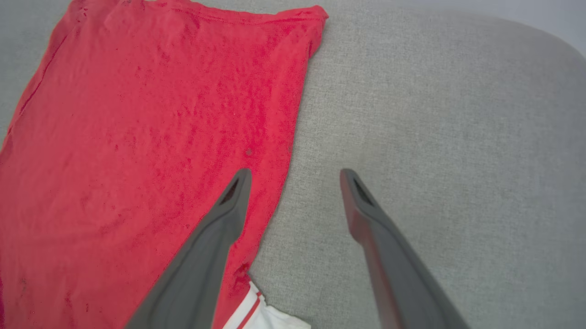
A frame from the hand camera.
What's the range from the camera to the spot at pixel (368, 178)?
202 mm
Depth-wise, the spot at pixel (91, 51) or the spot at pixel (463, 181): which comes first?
the spot at pixel (463, 181)
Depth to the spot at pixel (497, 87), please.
219 mm
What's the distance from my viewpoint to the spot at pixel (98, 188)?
214 mm
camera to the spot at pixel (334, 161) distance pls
206 mm
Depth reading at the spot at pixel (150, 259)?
199 mm
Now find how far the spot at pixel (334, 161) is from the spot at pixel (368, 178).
33 mm
